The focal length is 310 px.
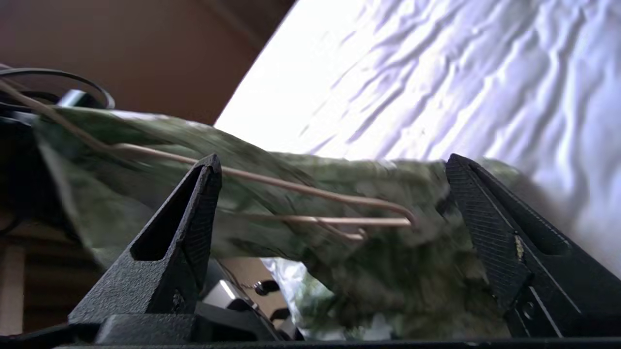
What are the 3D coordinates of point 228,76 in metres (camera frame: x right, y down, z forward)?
(-0.425, -0.508, 1.584)

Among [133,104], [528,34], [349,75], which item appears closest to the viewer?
[528,34]

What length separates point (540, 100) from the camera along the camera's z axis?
404mm

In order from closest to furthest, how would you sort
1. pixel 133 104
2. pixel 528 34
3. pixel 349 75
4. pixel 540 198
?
pixel 540 198
pixel 528 34
pixel 349 75
pixel 133 104

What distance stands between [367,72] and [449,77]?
153 mm

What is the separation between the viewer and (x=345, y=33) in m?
0.665

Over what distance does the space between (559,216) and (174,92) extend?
1.537 meters

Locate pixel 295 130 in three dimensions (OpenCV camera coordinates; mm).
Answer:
(-35, -96, 652)

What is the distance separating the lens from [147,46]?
134.3 centimetres

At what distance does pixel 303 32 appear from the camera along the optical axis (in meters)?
0.736

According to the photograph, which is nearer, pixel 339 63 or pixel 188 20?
pixel 339 63

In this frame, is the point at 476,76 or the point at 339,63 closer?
the point at 476,76

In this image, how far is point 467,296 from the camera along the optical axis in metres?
0.380

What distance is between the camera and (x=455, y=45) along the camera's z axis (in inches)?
19.78

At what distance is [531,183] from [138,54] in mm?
1496

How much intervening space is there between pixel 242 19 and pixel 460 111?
133.6cm

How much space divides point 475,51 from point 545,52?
0.299 feet

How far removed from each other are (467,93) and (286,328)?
514 mm

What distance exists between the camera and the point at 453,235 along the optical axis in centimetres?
38.4

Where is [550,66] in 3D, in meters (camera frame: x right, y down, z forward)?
(0.320, -0.146, 0.411)

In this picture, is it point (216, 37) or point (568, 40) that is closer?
point (568, 40)

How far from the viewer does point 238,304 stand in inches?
22.80

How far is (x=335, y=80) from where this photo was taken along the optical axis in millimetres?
627
